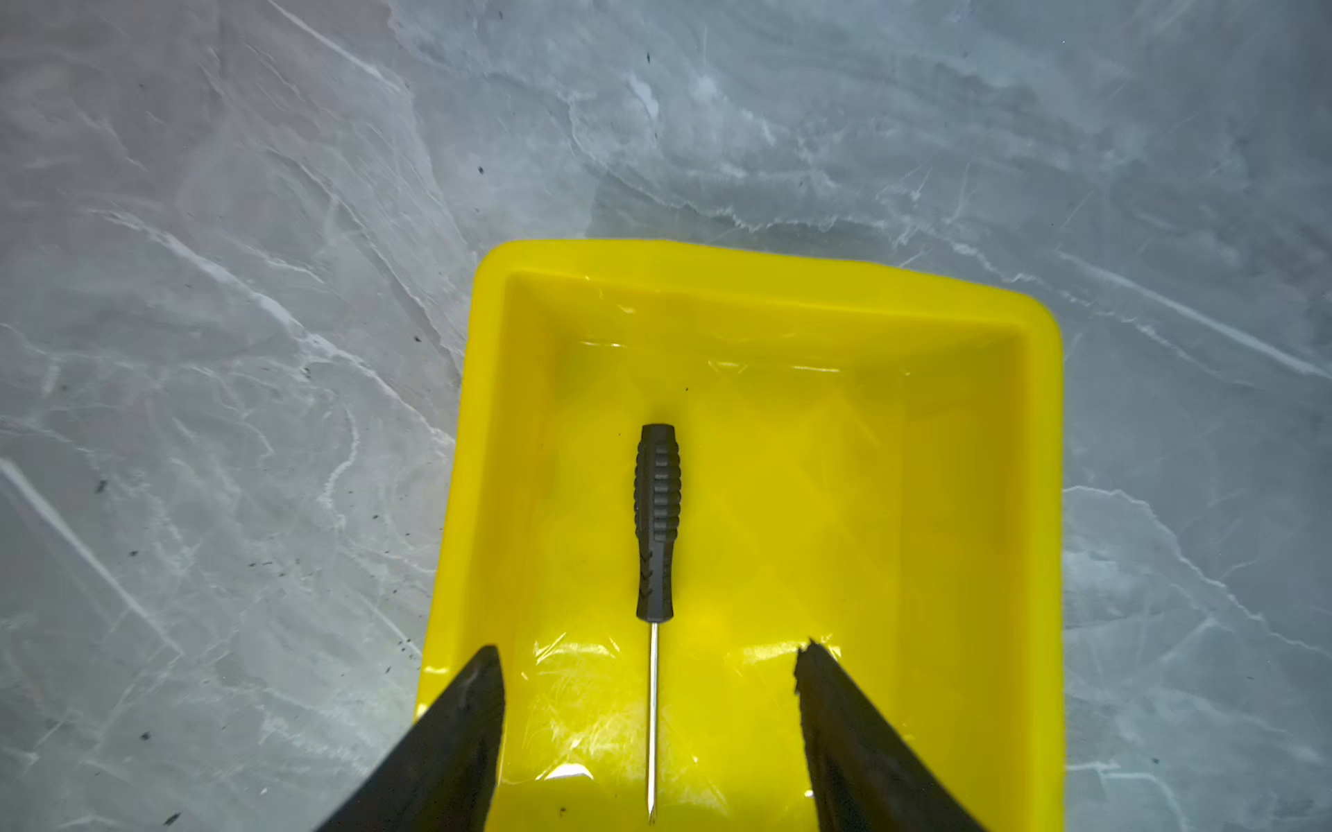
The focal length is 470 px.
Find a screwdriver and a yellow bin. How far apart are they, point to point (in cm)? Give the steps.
Screwdriver: at (655, 519), depth ≈ 18.6 cm
Yellow bin: at (936, 303), depth ≈ 14.2 cm
Offset across the image ≈ 11.1 cm
Depth offset = 18.6 - 14.2 = 4.4 cm
Distance = √(offset across the image² + depth offset²) = √(11.1² + 4.4²) = 11.9 cm
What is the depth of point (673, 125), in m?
0.23
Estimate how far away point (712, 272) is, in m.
0.14
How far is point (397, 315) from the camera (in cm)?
22.2
